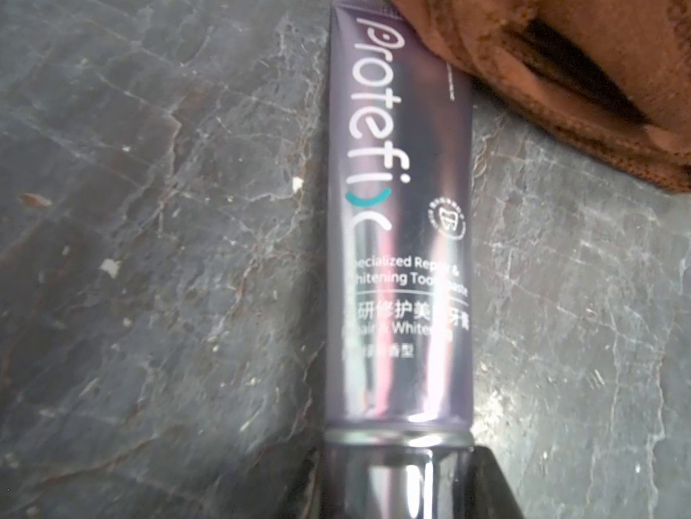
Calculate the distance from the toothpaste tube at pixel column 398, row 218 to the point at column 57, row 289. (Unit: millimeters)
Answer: 87 millimetres
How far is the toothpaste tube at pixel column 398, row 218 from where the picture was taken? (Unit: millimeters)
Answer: 99 millimetres
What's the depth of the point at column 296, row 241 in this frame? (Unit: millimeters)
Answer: 115 millimetres
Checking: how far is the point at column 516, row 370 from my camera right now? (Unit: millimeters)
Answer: 113 millimetres
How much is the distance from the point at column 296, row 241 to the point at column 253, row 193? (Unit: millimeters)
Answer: 19 millimetres
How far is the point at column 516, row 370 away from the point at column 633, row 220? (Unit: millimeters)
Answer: 78 millimetres
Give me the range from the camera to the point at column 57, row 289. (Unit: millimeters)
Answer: 104 millimetres
